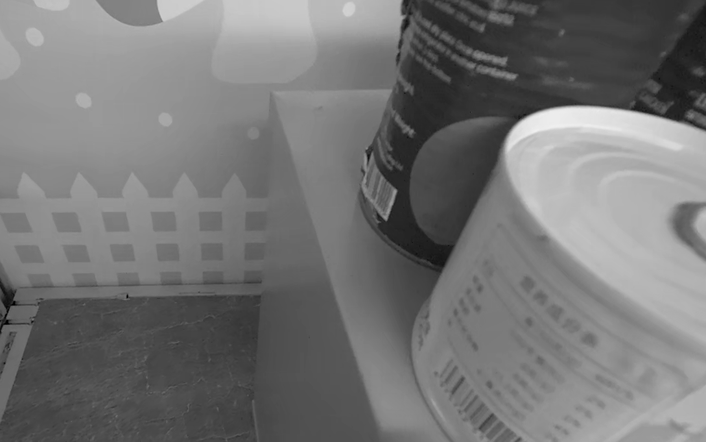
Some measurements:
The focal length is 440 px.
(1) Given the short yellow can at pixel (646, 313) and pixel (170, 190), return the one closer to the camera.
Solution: the short yellow can at pixel (646, 313)
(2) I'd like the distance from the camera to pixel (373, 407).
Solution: 4.8 in
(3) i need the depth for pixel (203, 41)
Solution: 16.5 in
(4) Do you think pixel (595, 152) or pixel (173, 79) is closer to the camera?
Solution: pixel (595, 152)
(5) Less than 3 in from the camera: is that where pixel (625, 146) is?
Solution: no
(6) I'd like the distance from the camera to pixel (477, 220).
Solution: 4.5 in
